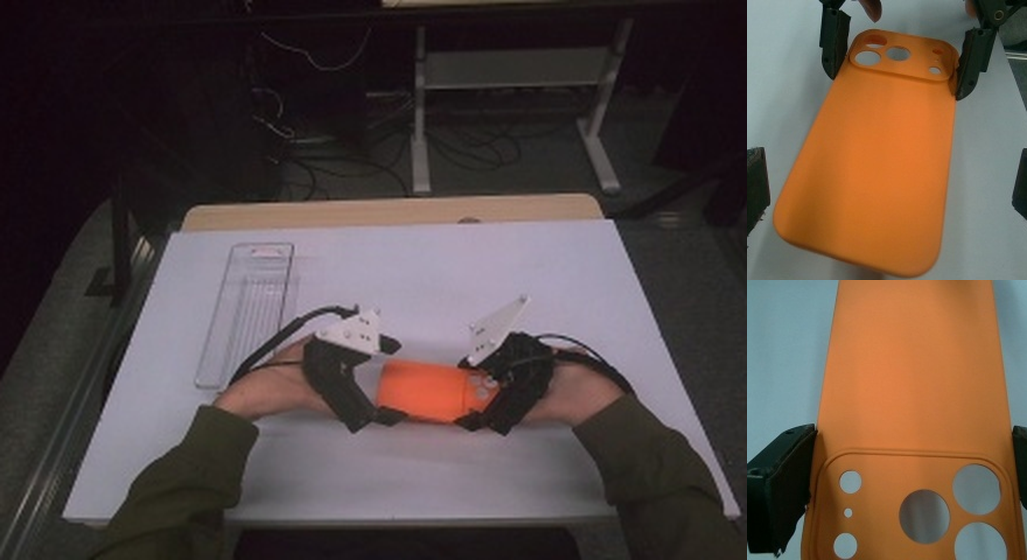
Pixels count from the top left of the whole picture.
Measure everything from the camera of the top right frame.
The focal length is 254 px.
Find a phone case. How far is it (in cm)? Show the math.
Location: (872, 169)
Opposite edges: (812, 128), (949, 166)
Apparent span = sqrt((949 - 812)^2 + (166 - 128)^2) = 142 px
Real span ≈ 7.2 cm
Distance from the camera = focal length * real span / apparent span = 254 * 7.2 / 142 = 12.9 cm
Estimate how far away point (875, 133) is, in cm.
13.2
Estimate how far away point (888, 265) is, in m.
0.098
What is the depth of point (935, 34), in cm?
29.5
